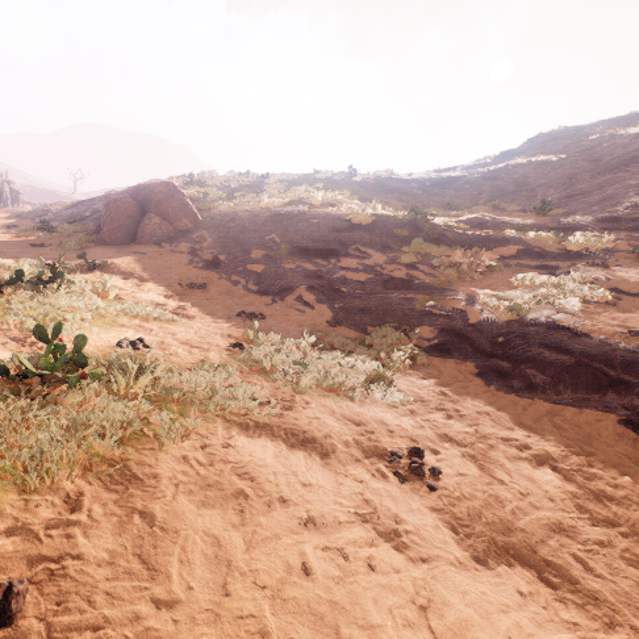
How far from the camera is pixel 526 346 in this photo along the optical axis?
6951 millimetres

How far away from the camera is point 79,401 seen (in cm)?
313

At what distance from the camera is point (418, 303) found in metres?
9.03

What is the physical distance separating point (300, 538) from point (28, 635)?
1.38 metres

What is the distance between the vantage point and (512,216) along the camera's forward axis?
1799cm

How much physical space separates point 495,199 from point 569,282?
1376 centimetres

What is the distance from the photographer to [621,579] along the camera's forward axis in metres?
2.85

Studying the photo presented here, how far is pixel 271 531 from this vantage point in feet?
7.79

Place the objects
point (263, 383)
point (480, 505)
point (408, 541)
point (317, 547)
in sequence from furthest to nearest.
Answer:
point (263, 383) > point (480, 505) > point (408, 541) > point (317, 547)

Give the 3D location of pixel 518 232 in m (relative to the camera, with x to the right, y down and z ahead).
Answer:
(5.94, -2.61, 13.37)

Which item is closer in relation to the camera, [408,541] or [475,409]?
[408,541]

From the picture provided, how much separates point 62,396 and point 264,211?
46.7ft

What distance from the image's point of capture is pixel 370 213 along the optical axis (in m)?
14.5

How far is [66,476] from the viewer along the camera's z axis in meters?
2.28

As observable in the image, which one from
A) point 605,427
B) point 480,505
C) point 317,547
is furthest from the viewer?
point 605,427

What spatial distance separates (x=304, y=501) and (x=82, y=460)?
145 centimetres

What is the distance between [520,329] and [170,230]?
12466 millimetres

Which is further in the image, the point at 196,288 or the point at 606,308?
the point at 196,288

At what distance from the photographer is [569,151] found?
87.6 feet

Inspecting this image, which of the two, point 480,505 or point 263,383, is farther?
point 263,383

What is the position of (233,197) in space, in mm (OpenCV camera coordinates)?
(-4290, -5953, 20572)

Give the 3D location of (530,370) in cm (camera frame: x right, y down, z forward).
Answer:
(311, 77, 656)

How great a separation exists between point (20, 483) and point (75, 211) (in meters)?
22.3
